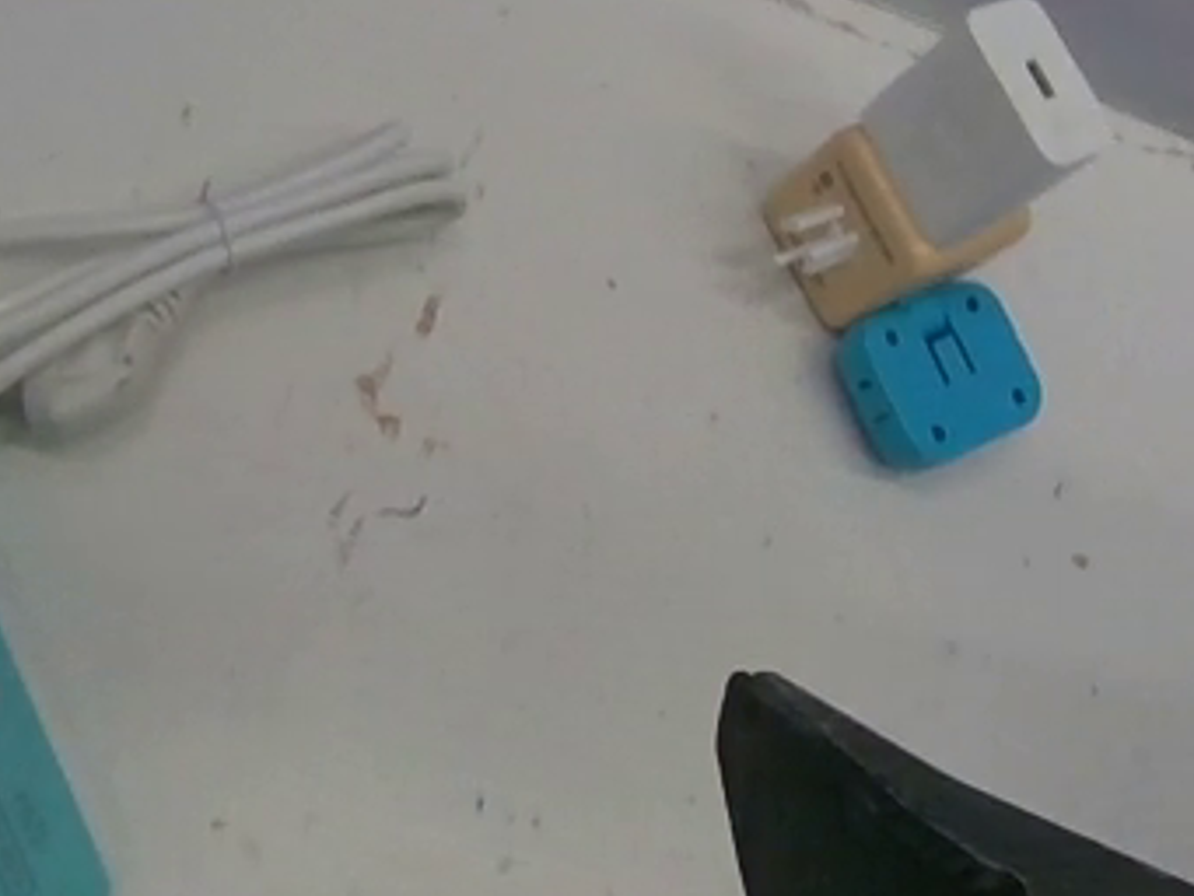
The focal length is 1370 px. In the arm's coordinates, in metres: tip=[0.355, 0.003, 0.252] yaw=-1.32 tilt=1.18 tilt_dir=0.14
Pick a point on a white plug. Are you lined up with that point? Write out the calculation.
White plug: pixel (996, 120)
Where the gripper would land if lowered straight down: (118, 835)
Error right in the picture ~ 0.232 m
Error up in the picture ~ 0.199 m
Picture right, in the arm's axes = (cos(yaw), sin(yaw)) = (cos(-1.32), sin(-1.32)) = (0.248, -0.969)
Picture up, in the arm's axes = (-sin(yaw), cos(yaw)) = (0.969, 0.248)
Move = error right * picture right + error up * picture up = 0.232 * (0.248, -0.969) + 0.199 * (0.969, 0.248) = (0.250, -0.175) m
Goal = tip + move = (0.355, 0.003) + (0.250, -0.175) = (0.605, -0.172) m
Distance to move = sqrt(0.250**2 + (-0.175)**2) = 0.305 m
Lined up (within 0.02 m)? 0.305 >= 0.02, so no
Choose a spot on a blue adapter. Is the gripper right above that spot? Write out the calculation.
Blue adapter: pixel (936, 369)
Where the gripper would land if lowered straight down: (118, 835)
Error right in the picture ~ 0.263 m
Error up in the picture ~ 0.156 m
Picture right, in the arm's axes = (cos(yaw), sin(yaw)) = (cos(-1.32), sin(-1.32)) = (0.248, -0.969)
Picture up, in the arm's axes = (-sin(yaw), cos(yaw)) = (0.969, 0.248)
Move = error right * picture right + error up * picture up = 0.263 * (0.248, -0.969) + 0.156 * (0.969, 0.248) = (0.216, -0.216) m
Goal = tip + move = (0.355, 0.003) + (0.216, -0.216) = (0.571, -0.213) m
Distance to move = sqrt(0.216**2 + (-0.216)**2) = 0.305 m
Lined up (within 0.02 m)? 0.305 >= 0.02, so no
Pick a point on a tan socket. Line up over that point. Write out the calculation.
Tan socket: pixel (852, 215)
Where the gripper would land if lowered straight down: (118, 835)
Error right in the picture ~ 0.225 m
Error up in the picture ~ 0.200 m
Picture right, in the arm's axes = (cos(yaw), sin(yaw)) = (cos(-1.32), sin(-1.32)) = (0.248, -0.969)
Picture up, in the arm's axes = (-sin(yaw), cos(yaw)) = (0.969, 0.248)
Move = error right * picture right + error up * picture up = 0.225 * (0.248, -0.969) + 0.200 * (0.969, 0.248) = (0.250, -0.168) m
Goal = tip + move = (0.355, 0.003) + (0.250, -0.168) = (0.605, -0.165) m
Distance to move = sqrt(0.250**2 + (-0.168)**2) = 0.301 m
Lined up before the move (within 0.02 m)? 0.301 >= 0.02, so no
